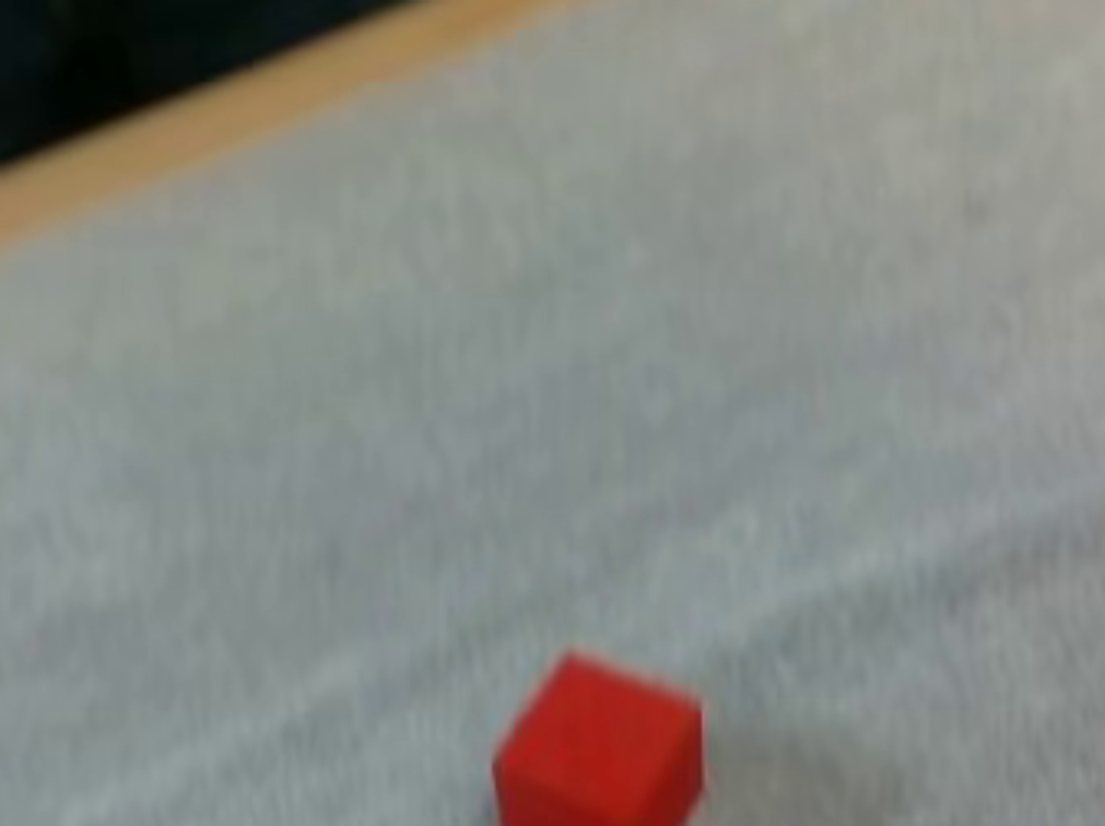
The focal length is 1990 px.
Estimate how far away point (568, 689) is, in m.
0.49
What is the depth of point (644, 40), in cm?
71.2
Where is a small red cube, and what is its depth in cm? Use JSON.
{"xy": [601, 771], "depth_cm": 47.3}
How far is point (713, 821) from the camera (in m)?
0.51
